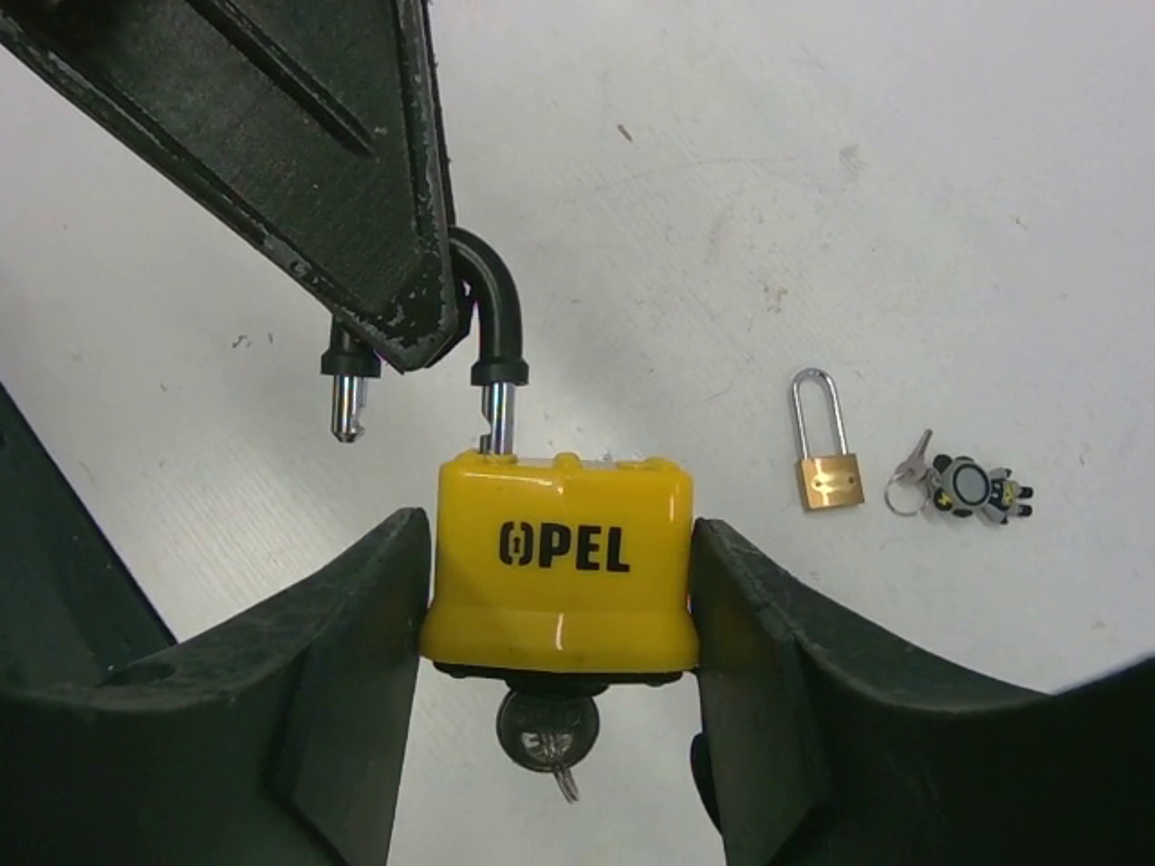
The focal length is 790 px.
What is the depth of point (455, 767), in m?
0.375
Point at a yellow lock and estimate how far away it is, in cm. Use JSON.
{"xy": [560, 531], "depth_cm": 13.2}
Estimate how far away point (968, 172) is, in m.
0.448
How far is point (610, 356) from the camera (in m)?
0.417
